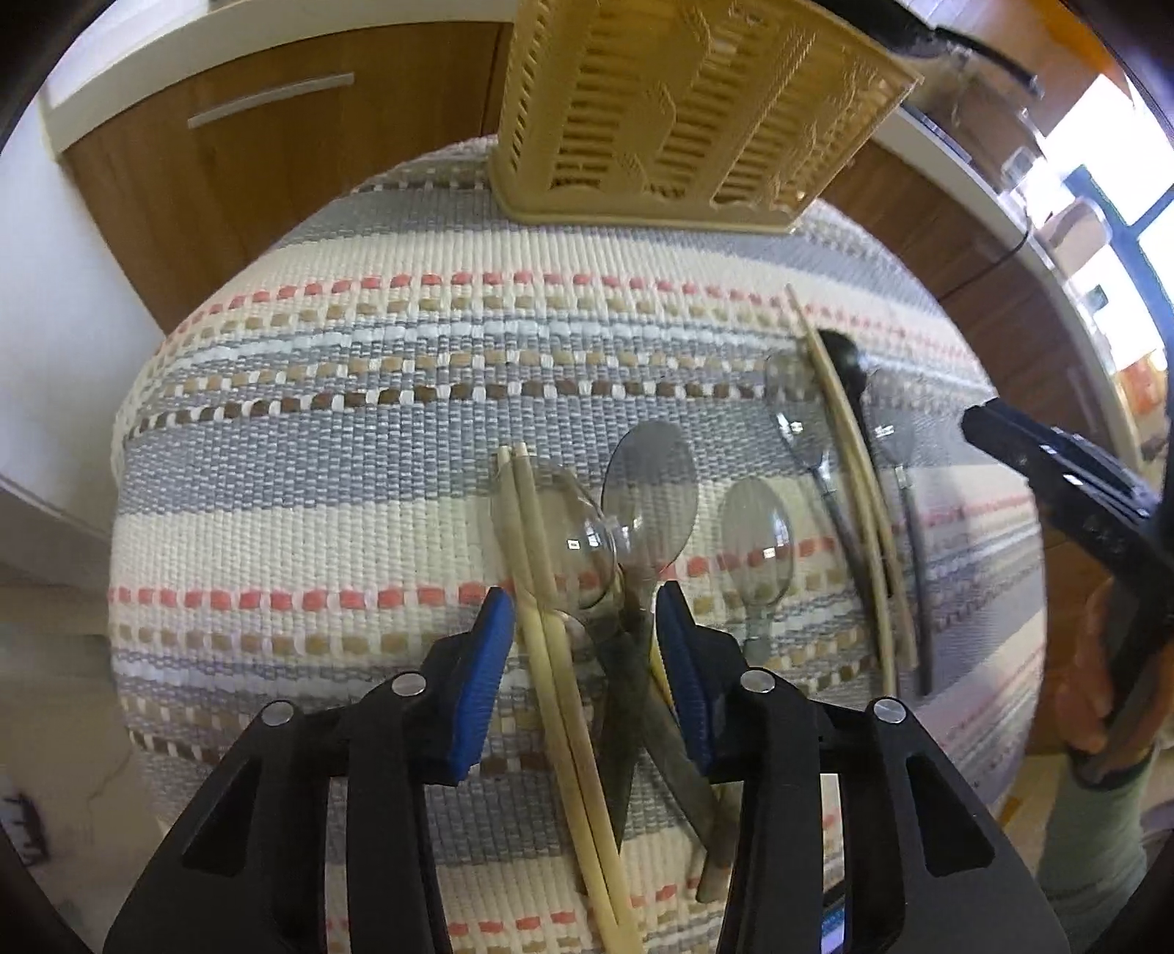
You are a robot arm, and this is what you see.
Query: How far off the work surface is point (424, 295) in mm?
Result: 0
